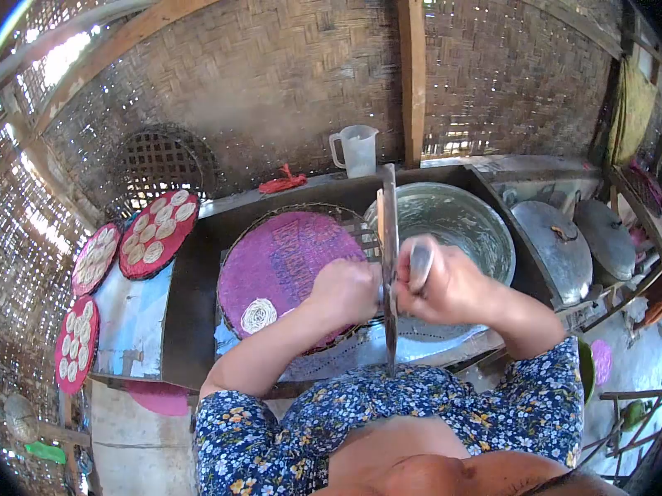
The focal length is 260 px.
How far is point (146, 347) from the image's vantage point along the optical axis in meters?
0.450

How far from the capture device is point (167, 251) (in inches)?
23.54

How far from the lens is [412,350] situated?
605 mm

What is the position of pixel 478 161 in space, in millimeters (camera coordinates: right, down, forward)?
(605, -357, 875)

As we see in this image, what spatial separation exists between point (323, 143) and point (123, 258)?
0.781 meters

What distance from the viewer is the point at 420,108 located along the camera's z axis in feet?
2.058

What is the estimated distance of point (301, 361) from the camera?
634 mm

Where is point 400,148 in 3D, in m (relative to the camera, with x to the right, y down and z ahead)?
(0.255, -0.363, 0.853)

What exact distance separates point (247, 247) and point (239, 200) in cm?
37.8

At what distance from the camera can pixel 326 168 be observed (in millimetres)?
914

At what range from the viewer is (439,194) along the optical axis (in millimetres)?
721

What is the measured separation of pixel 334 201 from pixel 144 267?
0.663m

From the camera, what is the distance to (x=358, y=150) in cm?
77.7

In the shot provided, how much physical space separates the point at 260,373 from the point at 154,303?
17.05 inches

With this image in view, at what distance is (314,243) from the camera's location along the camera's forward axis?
0.590 m

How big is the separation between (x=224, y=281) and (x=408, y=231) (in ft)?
2.009

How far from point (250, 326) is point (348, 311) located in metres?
0.275

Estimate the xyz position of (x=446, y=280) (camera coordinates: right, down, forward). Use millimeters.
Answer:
(102, 29, 207)
